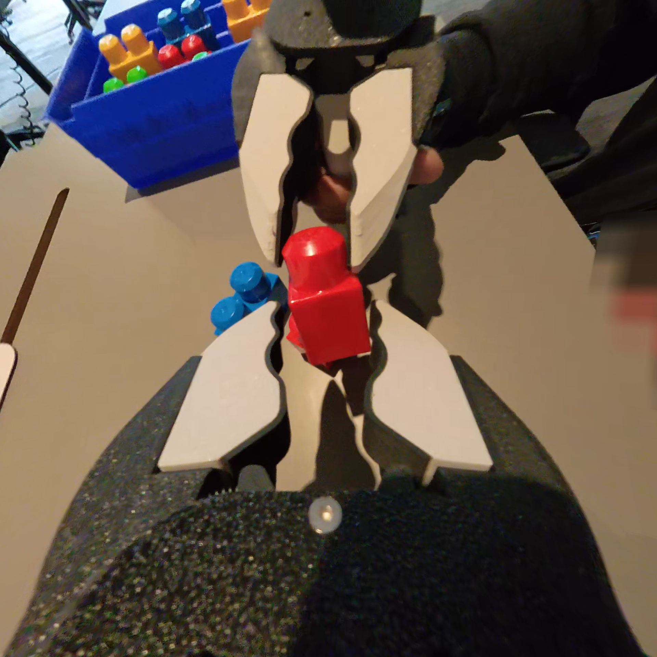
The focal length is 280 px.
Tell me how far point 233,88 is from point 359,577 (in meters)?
0.182

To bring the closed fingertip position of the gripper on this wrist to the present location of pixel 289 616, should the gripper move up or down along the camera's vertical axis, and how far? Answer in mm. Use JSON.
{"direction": "down", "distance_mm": 51}

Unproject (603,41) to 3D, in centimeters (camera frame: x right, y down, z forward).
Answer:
(24.1, -25.2, 24.2)

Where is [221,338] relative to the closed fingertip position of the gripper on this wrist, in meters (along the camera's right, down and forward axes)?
(-0.039, 0.014, -0.042)

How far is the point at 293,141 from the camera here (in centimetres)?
12.2

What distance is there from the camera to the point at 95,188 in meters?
0.402

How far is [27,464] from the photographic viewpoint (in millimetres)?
248

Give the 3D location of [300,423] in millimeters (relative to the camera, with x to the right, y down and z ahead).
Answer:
(-21, 74, 215)

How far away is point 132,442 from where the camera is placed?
65mm

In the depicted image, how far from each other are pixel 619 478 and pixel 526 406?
0.190 ft

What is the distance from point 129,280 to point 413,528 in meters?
0.370

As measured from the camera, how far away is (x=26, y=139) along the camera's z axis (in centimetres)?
202.6

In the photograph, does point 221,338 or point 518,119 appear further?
point 518,119

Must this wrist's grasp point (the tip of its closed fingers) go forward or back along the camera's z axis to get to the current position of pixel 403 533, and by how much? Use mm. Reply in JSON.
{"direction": "back", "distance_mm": 96}

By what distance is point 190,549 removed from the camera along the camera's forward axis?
45 mm

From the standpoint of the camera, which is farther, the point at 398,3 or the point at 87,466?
the point at 87,466

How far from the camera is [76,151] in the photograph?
0.455 meters

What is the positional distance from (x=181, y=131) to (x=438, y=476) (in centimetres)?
41.2

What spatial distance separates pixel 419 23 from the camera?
12.6 centimetres

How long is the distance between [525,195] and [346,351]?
0.824ft

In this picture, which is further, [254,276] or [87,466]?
[87,466]

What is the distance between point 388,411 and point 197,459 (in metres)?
0.048

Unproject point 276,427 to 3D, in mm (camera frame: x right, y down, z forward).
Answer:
(-13, 25, 70)

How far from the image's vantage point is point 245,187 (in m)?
0.120

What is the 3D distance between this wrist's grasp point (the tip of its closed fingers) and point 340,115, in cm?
10.3

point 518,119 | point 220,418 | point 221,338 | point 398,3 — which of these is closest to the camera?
point 220,418

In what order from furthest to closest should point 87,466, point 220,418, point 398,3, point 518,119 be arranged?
point 518,119, point 87,466, point 398,3, point 220,418
